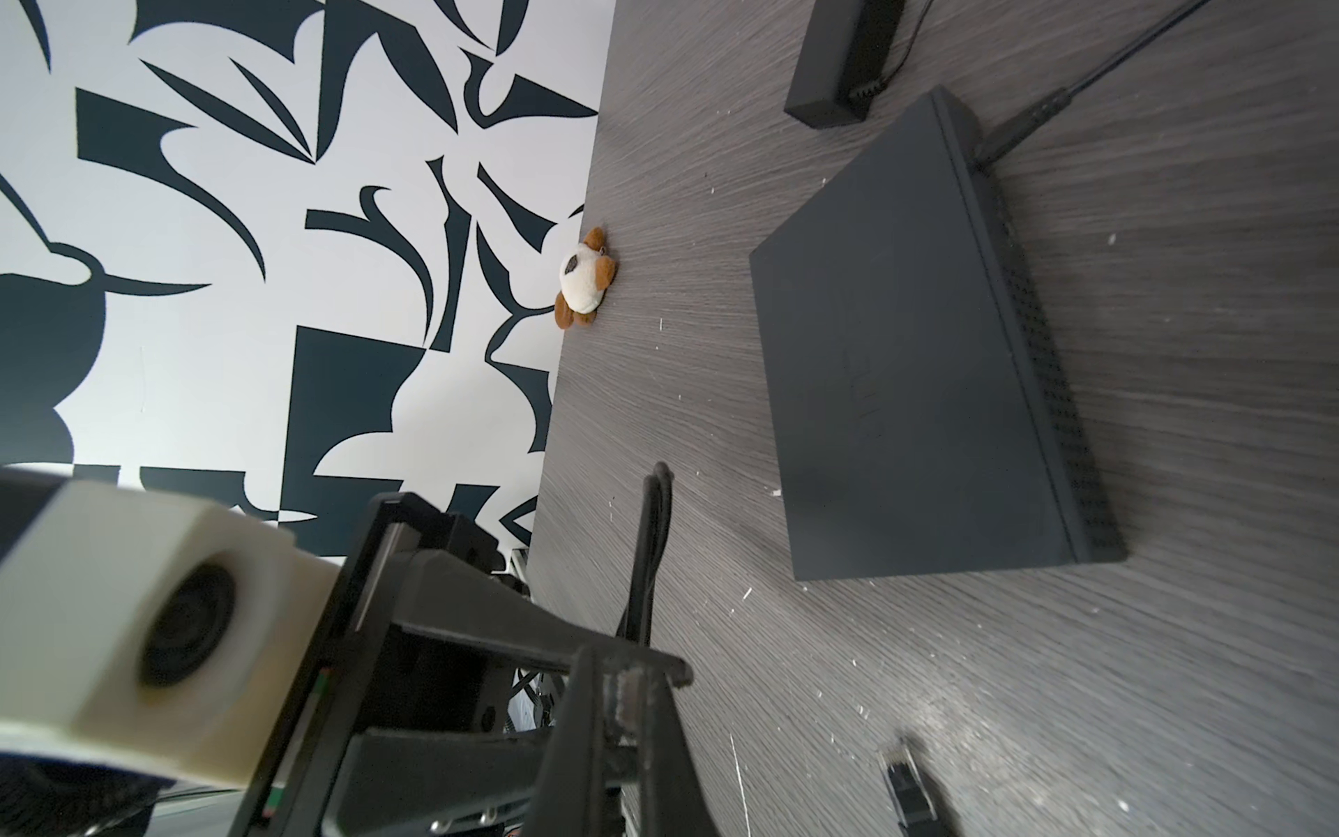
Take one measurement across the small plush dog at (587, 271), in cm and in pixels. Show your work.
Actual size ≈ 10.3 cm
Endpoints: (561, 327), (604, 237)
Apparent size = √((604 − 561)² + (327 − 237)²) = 100 px
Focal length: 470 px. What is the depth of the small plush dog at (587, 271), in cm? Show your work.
Depth = focal length × actual size ÷ apparent size = 470 × 10.3 ÷ 100 = 48.4 cm
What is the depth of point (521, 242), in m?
0.627
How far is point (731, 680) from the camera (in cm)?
26.8
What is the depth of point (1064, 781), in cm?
13.9
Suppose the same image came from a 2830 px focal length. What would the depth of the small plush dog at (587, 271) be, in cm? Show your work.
Depth = focal length × actual size ÷ apparent size = 2830 × 10.3 ÷ 100 = 291.5 cm
